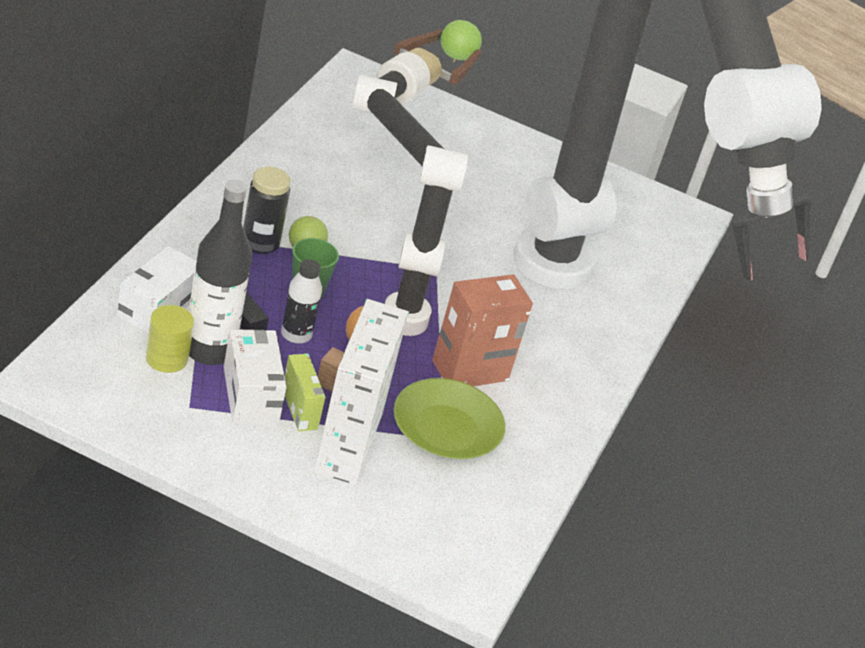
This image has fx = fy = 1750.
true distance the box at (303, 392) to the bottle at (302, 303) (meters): 0.18
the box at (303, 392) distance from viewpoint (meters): 2.45
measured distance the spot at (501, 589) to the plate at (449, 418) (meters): 0.32
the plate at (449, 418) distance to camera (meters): 2.56
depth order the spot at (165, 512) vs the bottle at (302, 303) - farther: spot at (165, 512)
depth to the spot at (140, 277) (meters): 2.56
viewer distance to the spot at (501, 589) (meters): 2.34
